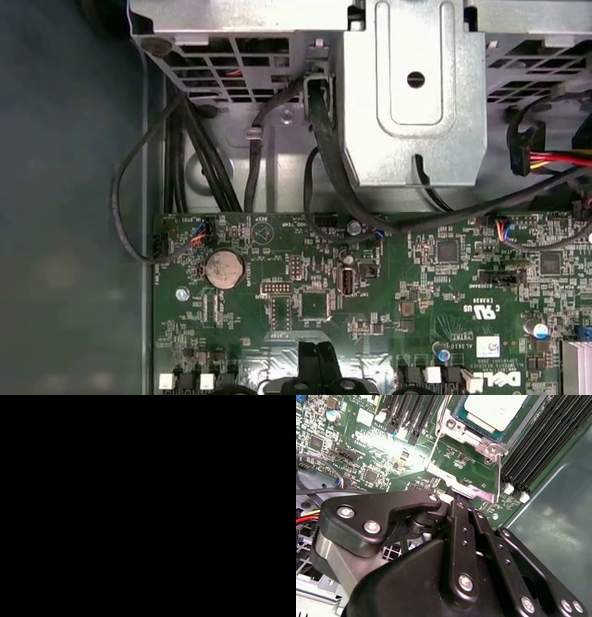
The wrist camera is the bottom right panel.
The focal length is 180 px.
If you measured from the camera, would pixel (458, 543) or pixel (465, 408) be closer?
Pixel (458, 543) and pixel (465, 408) differ in depth, and the closer of them is pixel (458, 543).
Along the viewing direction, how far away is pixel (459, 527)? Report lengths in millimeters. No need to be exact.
Pixel (459, 527) sits 94 millimetres from the camera.
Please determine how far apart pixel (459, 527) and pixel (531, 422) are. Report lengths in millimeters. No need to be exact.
The Euclidean distance from pixel (459, 527) to pixel (531, 422) measures 134 millimetres.
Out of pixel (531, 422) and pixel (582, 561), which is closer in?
Of pixel (531, 422) and pixel (582, 561), the camera is closer to pixel (531, 422).
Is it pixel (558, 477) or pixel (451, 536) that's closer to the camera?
Of pixel (558, 477) and pixel (451, 536), the camera is closer to pixel (451, 536).
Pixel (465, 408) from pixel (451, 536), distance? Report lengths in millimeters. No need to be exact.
The real-world distance between pixel (465, 408) and pixel (451, 536) is approximately 120 millimetres.
